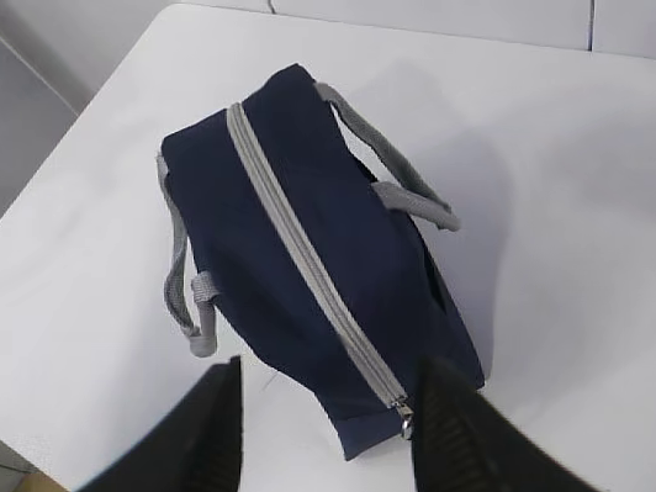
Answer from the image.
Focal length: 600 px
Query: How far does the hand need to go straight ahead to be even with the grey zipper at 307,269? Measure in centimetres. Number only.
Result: 22.0
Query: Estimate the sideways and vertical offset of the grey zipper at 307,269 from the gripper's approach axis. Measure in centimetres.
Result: left: 0.6 / down: 6.9
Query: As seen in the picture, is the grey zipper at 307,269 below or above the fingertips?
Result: above
